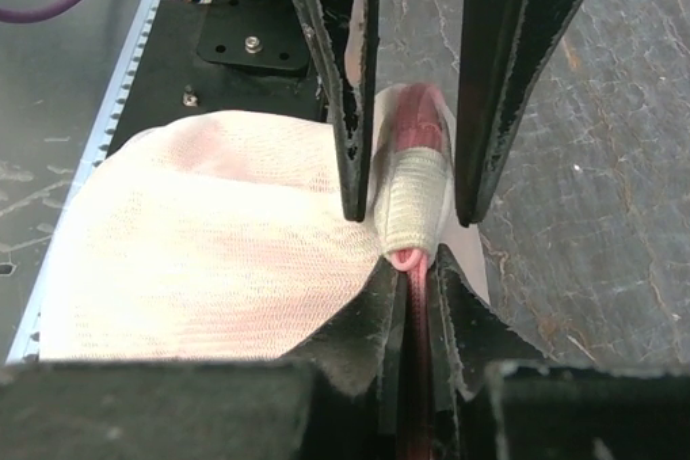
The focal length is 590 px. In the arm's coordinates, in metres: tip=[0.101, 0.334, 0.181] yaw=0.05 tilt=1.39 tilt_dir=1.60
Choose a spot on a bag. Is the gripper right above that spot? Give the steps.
Bag: pixel (206, 202)
Where the gripper would land: (419, 255)
Gap right in the image ≈ -0.060 m
Gap up in the image ≈ 0.022 m
Image right, in the arm's axes = (cos(yaw), sin(yaw)) = (cos(0.05), sin(0.05)) = (0.999, 0.050)
Image up, in the arm's axes = (-sin(yaw), cos(yaw)) = (-0.050, 0.999)
Move = gap right · image right + gap up · image up = -0.060 · (0.999, 0.050) + 0.022 · (-0.050, 0.999) = (-0.061, 0.019) m
Target = tip + move = (0.101, 0.334) + (-0.061, 0.019) = (0.040, 0.353) m
Distance to move = √((-0.061)² + 0.019²) = 0.064 m
Lined up (within 0.02 m)? 0.064 ≥ 0.02, so no
